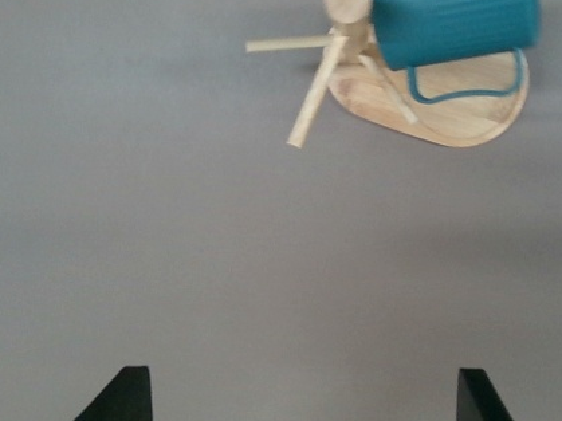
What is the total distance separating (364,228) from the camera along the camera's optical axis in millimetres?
584

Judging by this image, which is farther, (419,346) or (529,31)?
(419,346)

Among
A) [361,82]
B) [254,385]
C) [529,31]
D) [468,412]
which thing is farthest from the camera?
[254,385]

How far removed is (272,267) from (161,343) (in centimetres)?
17.0

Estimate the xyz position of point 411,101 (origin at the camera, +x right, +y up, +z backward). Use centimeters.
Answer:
(13.9, 11.6, -54.0)

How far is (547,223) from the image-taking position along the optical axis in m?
0.55

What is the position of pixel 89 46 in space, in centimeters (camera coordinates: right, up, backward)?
(-20.9, 18.1, -59.1)

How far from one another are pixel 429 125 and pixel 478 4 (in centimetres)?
25.7

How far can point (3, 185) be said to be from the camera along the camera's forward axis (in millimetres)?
638

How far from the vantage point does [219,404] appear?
0.66 meters

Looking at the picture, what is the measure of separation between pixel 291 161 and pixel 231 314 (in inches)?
7.75

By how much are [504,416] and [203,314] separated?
539 mm

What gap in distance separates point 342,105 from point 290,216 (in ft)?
0.45

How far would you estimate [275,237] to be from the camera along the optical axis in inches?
23.70

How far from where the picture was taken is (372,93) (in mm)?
546

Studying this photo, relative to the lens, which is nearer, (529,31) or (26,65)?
(529,31)

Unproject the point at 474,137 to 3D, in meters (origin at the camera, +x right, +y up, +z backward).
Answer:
(0.207, 0.078, -0.538)

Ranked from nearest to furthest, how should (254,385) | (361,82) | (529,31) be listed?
(529,31) → (361,82) → (254,385)

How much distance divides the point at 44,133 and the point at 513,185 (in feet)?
1.74

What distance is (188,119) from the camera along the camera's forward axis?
59.0cm

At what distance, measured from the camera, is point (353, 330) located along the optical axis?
0.61m

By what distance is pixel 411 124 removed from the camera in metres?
0.55

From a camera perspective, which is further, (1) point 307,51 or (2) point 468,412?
(1) point 307,51
